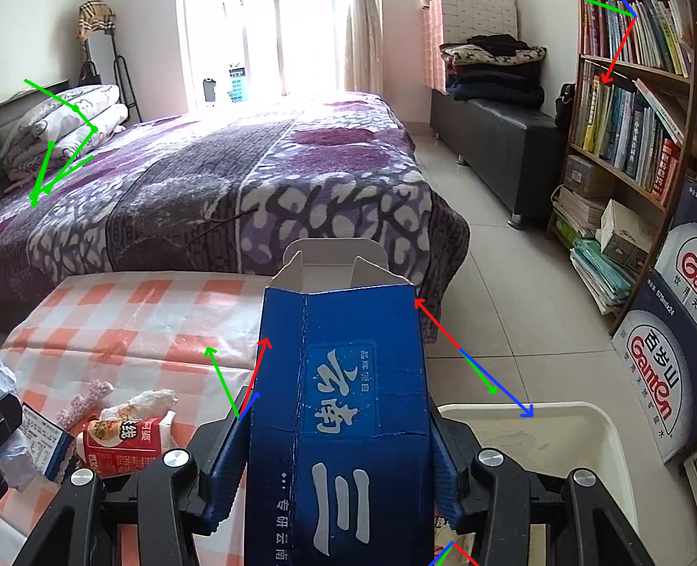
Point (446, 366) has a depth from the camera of 64 cm.
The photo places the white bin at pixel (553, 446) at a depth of 30 cm.
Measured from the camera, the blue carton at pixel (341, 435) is 9 cm away.
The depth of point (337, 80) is 206 cm.
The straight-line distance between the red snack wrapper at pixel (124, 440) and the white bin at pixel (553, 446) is 43 cm.
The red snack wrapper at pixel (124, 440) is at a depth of 20 cm.
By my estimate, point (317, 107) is 110 cm from the camera.
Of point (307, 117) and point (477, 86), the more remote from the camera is point (477, 86).
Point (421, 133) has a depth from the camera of 219 cm.
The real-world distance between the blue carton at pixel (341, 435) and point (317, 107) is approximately 122 cm.
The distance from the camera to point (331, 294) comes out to 12 cm.
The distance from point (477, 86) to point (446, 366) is 137 cm.
